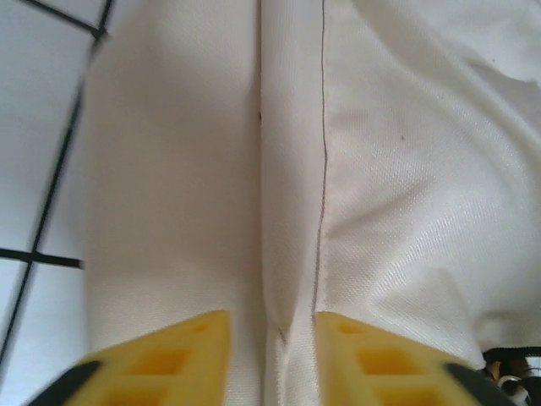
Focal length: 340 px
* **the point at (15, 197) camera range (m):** 0.131
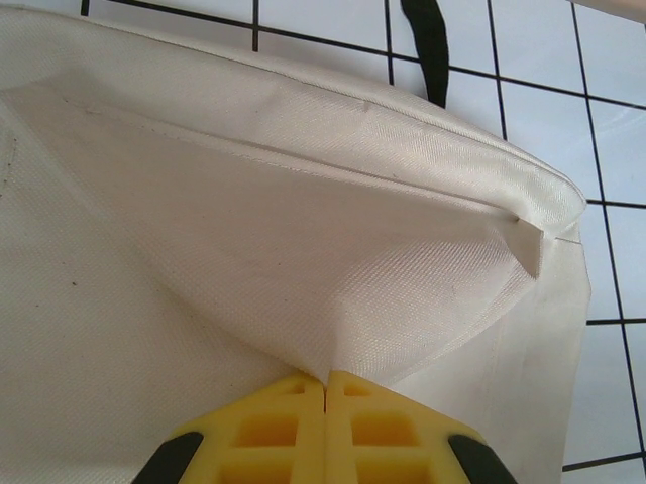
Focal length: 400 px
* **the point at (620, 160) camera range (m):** 0.357
